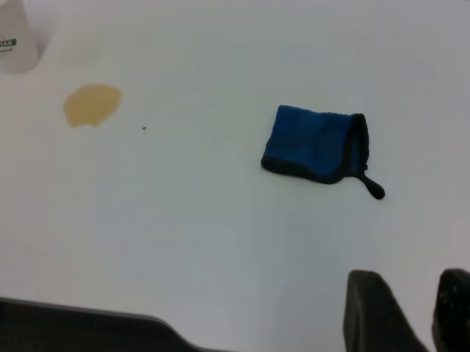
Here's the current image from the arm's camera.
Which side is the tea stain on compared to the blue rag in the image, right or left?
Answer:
Left.
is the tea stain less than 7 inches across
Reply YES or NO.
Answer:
YES.
